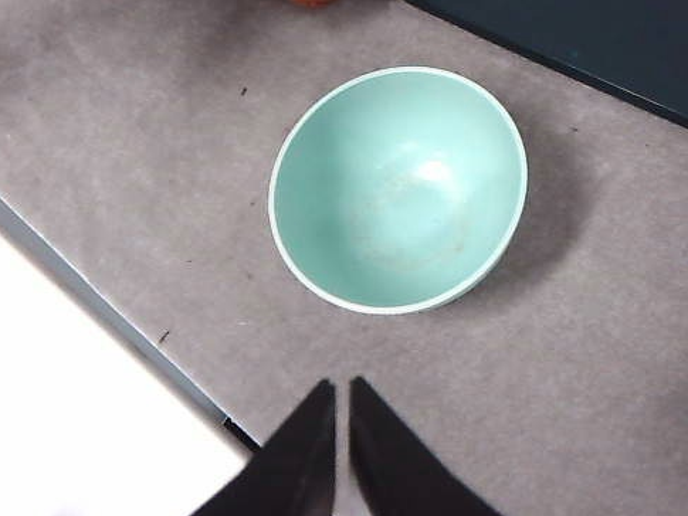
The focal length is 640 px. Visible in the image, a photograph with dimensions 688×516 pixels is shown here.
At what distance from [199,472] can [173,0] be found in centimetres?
31.2

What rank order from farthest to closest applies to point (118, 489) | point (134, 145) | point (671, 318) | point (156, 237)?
point (134, 145) > point (156, 237) > point (118, 489) > point (671, 318)

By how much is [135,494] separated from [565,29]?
0.337 metres

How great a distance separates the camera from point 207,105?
40.6 centimetres

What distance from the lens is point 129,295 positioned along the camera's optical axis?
0.382m

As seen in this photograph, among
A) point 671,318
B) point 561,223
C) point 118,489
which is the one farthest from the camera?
point 118,489

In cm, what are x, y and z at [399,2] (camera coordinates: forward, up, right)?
(38.3, 15.4, 3.3)

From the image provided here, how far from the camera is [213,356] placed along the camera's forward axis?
0.354m

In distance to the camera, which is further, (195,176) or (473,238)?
(195,176)

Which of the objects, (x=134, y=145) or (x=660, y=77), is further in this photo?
(x=134, y=145)

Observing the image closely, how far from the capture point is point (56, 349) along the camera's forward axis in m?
0.386

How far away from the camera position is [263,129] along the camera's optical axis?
0.388 m

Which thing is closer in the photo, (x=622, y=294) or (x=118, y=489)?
(x=622, y=294)

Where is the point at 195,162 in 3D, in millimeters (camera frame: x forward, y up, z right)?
(396, 60, -93)

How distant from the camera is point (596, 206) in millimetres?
314

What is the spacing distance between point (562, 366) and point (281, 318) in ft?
0.476

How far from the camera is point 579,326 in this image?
30.0 centimetres

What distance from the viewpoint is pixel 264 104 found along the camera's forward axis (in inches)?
15.48

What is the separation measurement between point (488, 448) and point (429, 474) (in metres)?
0.226

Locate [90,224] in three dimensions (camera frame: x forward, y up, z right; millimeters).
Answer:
(407, 21, -162)

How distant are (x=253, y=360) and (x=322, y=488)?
0.252m

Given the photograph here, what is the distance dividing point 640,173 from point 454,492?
27.3 centimetres

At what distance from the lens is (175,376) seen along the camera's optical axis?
0.361 meters
